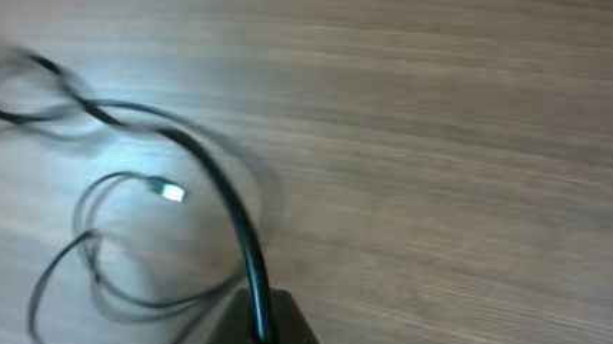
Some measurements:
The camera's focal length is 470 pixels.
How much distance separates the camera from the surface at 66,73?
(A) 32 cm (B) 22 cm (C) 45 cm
C
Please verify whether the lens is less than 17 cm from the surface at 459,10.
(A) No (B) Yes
A
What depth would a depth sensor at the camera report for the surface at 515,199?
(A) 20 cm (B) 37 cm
B
